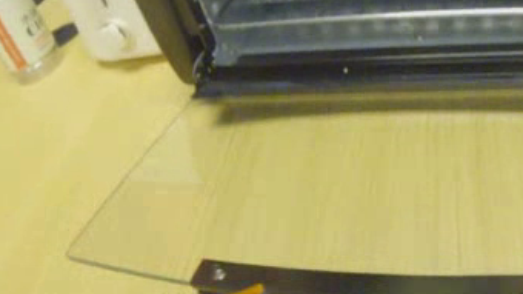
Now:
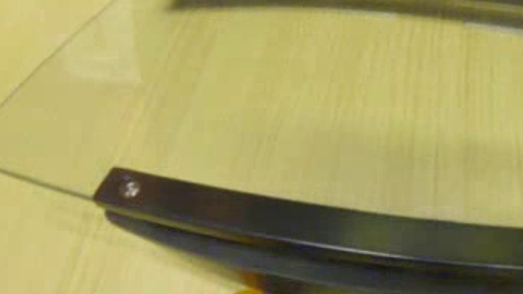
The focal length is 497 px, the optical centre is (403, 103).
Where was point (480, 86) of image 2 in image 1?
[490, 165]
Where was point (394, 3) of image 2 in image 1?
[410, 101]
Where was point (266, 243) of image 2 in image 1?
out of view
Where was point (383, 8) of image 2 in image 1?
[402, 107]
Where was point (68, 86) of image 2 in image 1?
[137, 193]
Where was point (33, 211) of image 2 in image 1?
out of view
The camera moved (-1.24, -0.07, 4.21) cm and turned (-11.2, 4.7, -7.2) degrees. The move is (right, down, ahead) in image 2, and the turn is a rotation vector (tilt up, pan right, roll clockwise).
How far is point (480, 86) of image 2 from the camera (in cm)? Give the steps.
In image 1: (490, 165)
Lens distortion: too large to triangulate
Depth: about 22.7 cm
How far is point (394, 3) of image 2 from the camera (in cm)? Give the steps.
In image 1: (410, 101)
Lens distortion: too large to triangulate
Depth: about 26.8 cm
